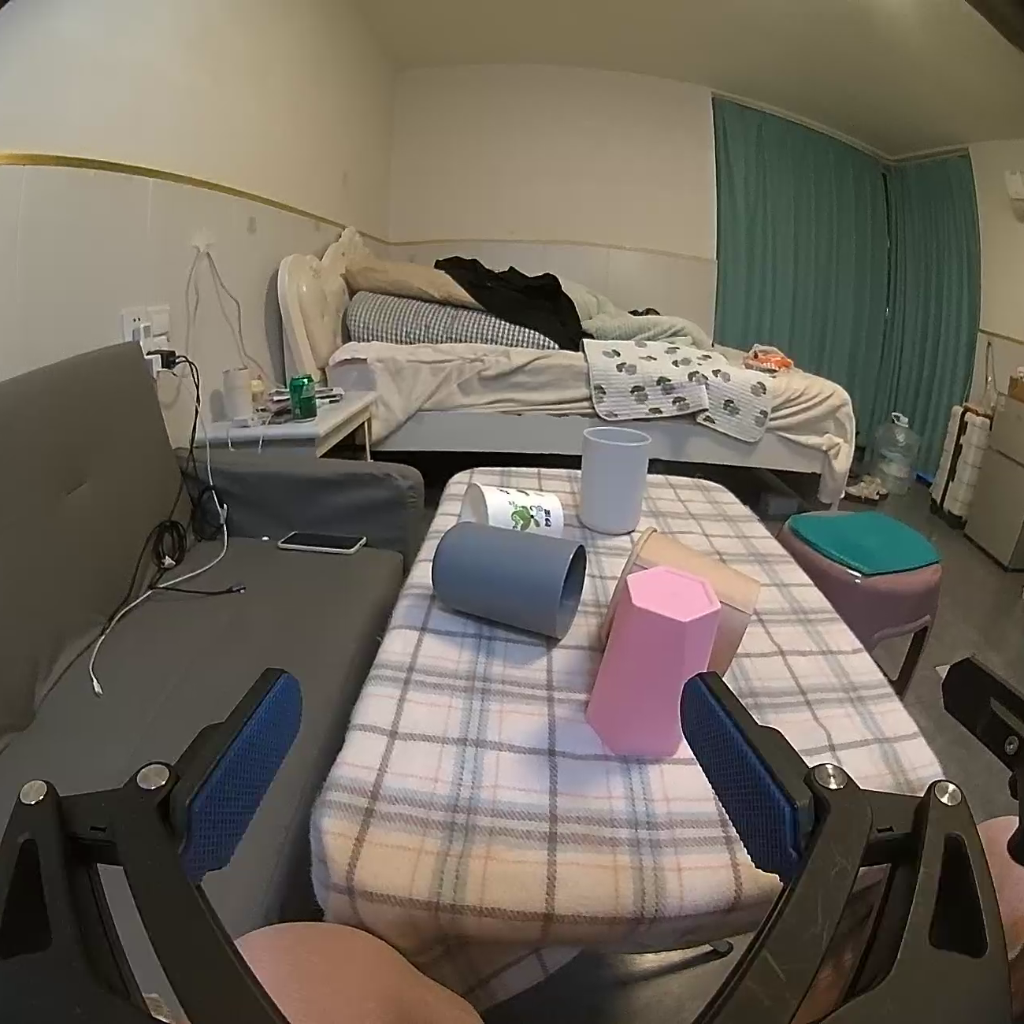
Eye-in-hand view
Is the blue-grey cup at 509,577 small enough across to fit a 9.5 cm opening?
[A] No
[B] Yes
B
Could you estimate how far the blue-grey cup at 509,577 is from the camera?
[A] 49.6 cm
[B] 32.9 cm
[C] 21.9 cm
B
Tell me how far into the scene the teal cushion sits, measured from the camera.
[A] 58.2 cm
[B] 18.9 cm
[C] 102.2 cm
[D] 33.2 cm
A
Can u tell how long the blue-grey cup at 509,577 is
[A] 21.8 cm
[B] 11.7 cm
B
